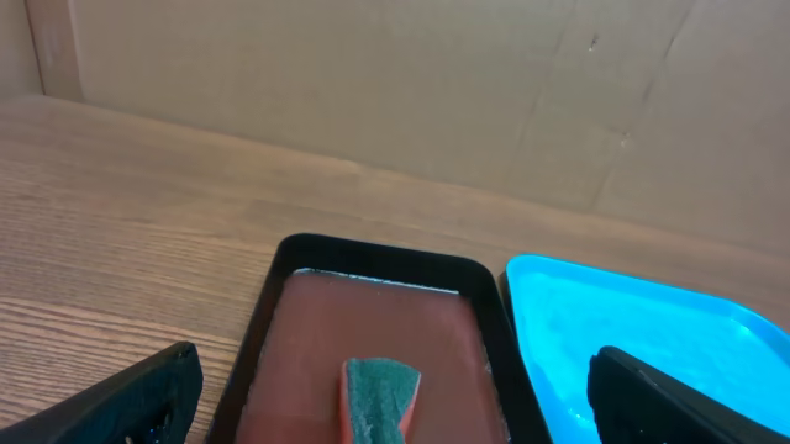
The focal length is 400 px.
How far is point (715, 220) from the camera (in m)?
0.645
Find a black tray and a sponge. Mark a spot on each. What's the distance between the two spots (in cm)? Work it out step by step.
Black tray: at (314, 252), depth ≈ 35.8 cm
Sponge: at (379, 381), depth ≈ 25.6 cm
Offset in the image plane ≈ 9.8 cm
Depth offset = 35.8 - 25.6 = 10.2 cm
Straight-line distance = √(offset in the image plane² + depth offset²) = √(9.8² + 10.2²) = 14.1 cm
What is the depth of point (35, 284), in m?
0.295
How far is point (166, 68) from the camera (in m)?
0.543
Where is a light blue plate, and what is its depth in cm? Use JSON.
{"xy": [585, 308], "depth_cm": 41.1}
